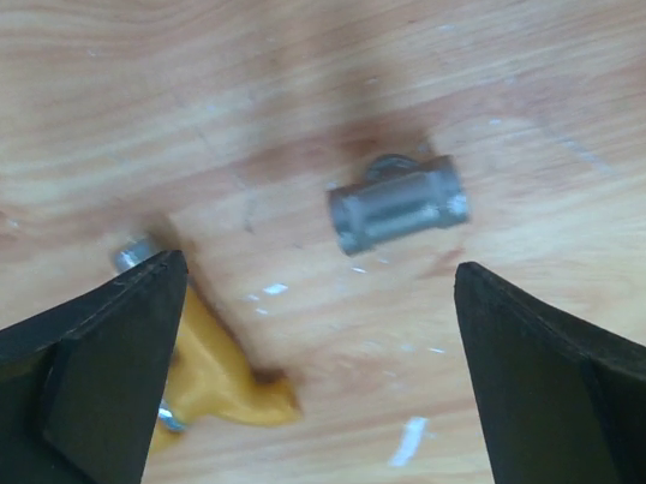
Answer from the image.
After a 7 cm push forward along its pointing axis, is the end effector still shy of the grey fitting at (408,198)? No
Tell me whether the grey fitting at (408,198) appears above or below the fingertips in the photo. The grey fitting at (408,198) appears above the fingertips in the photo.
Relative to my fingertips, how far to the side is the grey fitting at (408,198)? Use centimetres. Maybe 3.0 cm to the right.
